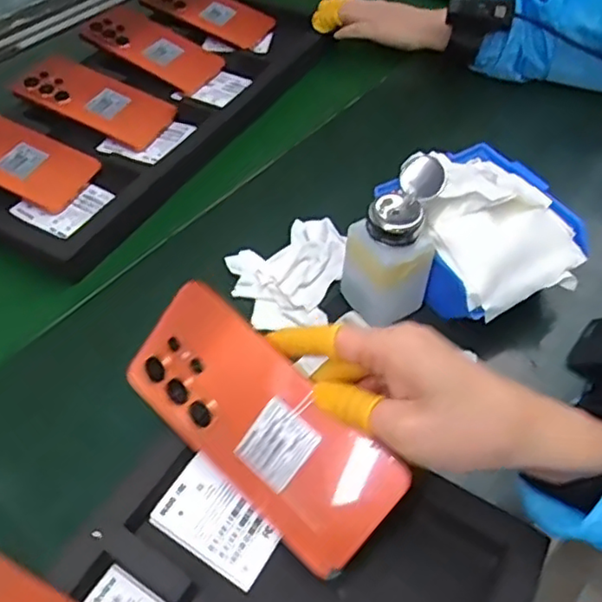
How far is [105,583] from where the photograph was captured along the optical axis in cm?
35.9

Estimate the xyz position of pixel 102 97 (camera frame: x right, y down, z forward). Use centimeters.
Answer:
(-21.0, -21.5, 66.7)

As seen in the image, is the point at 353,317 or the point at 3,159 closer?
the point at 353,317

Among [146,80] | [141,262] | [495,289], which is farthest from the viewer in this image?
[146,80]

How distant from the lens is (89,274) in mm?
560

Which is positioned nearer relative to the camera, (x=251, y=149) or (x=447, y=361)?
(x=447, y=361)

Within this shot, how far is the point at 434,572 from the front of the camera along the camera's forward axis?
36.0 centimetres

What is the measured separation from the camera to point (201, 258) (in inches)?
21.76

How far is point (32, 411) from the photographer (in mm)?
501

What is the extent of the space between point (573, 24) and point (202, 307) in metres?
0.515

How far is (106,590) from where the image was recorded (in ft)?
1.170

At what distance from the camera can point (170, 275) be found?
1.814ft

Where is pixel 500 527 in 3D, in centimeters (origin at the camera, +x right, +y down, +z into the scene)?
(10.8, 12.3, 35.6)

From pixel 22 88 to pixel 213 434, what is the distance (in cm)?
48.9

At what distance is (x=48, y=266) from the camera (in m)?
0.548

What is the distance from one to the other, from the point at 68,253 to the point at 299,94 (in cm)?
30.2

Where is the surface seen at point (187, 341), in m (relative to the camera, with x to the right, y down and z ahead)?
(-0.067, 0.024, 0.380)

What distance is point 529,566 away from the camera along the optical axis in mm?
341

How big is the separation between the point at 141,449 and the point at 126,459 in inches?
0.46

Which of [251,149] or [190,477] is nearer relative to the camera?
[190,477]

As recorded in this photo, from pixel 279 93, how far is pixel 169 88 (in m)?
0.126

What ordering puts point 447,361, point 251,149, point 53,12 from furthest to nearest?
1. point 53,12
2. point 251,149
3. point 447,361

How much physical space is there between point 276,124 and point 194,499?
0.398 meters
